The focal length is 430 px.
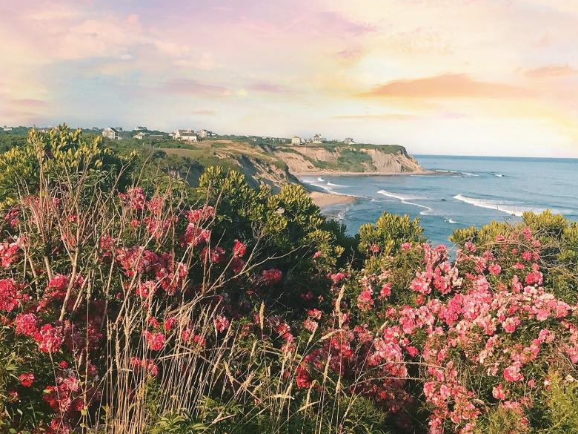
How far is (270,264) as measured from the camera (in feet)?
35.0

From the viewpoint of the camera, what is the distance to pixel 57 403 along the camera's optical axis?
3.76 meters

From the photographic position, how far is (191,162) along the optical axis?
50289 millimetres

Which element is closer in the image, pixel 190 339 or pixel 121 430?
pixel 121 430

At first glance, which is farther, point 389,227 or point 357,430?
point 389,227

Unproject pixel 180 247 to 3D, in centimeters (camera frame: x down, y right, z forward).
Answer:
(50, -179, 710)

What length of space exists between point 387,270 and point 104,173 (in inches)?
330

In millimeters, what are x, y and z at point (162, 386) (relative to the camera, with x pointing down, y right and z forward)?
(1565, -1164, 3993)

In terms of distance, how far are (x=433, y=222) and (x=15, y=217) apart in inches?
1778

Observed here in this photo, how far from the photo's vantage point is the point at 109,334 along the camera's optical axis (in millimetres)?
3631

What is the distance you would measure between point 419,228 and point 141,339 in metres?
10.6

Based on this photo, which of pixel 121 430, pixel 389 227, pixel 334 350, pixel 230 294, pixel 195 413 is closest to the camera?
pixel 121 430

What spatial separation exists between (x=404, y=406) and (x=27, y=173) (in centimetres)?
1223

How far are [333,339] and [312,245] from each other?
570cm

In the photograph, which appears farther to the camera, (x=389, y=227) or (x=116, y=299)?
(x=389, y=227)

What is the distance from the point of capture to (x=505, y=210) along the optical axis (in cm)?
5669

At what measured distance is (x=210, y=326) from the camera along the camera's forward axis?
4974 mm

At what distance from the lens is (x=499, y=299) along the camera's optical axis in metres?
6.70

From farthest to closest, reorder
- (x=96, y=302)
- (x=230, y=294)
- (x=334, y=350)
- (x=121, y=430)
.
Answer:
1. (x=230, y=294)
2. (x=334, y=350)
3. (x=96, y=302)
4. (x=121, y=430)

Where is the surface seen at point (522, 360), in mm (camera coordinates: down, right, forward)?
(1990, 3228, 5886)

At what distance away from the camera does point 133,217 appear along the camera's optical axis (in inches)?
286

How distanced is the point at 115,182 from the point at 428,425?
5.38m

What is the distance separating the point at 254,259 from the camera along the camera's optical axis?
8875mm
